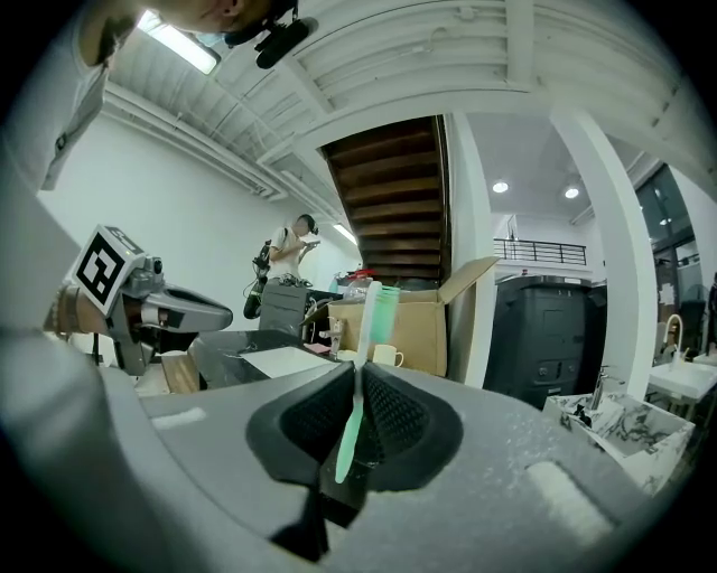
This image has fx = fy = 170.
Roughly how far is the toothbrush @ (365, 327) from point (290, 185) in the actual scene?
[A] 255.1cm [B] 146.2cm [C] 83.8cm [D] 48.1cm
[A]
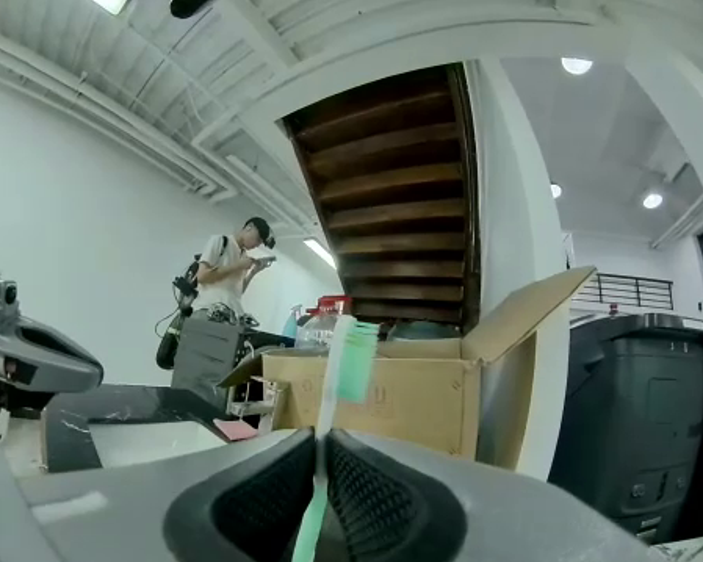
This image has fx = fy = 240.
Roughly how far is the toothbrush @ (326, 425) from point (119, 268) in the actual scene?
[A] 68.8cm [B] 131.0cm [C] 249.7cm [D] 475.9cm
[C]
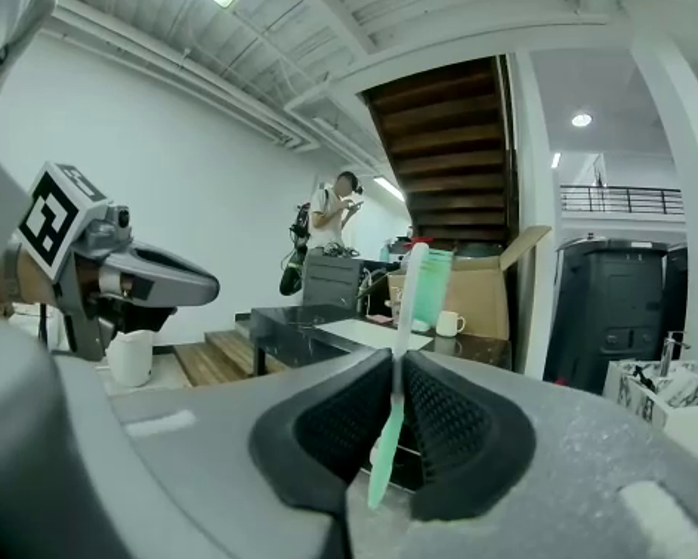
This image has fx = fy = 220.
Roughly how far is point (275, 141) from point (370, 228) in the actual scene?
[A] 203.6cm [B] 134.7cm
[A]
